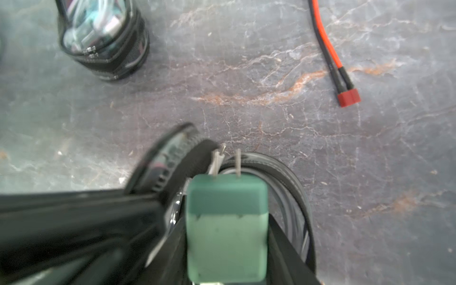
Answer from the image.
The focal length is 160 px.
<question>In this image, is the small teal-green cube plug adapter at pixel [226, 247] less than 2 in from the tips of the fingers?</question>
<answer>Yes</answer>
